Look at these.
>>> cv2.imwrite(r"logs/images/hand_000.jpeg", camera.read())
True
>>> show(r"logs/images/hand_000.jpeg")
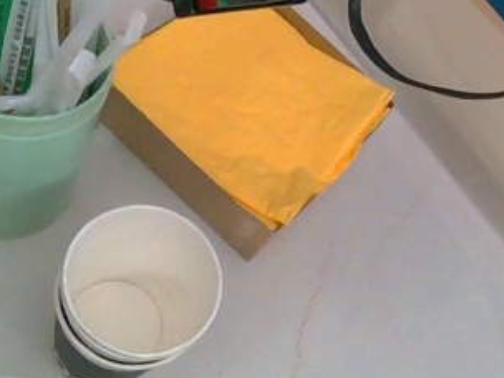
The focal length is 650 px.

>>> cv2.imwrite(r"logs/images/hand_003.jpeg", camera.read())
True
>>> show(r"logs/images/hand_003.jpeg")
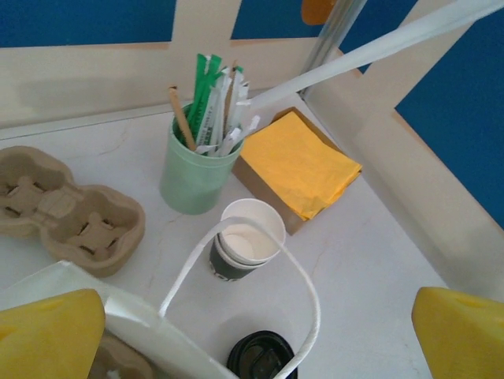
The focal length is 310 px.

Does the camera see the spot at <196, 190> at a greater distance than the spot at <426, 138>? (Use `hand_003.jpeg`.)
nope

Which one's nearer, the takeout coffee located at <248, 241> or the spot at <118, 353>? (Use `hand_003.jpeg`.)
The spot at <118, 353>, it seems.

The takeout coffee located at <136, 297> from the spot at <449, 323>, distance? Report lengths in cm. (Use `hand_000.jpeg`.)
Just about 29.8 cm.

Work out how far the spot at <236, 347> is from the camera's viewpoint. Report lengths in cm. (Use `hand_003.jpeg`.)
The spot at <236, 347> sits about 39.9 cm away.

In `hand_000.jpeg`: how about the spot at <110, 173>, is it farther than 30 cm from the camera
yep

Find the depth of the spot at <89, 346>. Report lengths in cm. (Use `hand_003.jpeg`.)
8.8 cm from the camera.

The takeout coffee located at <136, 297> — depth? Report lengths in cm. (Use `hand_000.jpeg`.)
The takeout coffee located at <136, 297> sits about 45.0 cm away.

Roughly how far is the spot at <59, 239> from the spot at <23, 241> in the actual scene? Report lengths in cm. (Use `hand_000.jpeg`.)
Around 2.4 cm, point to point.

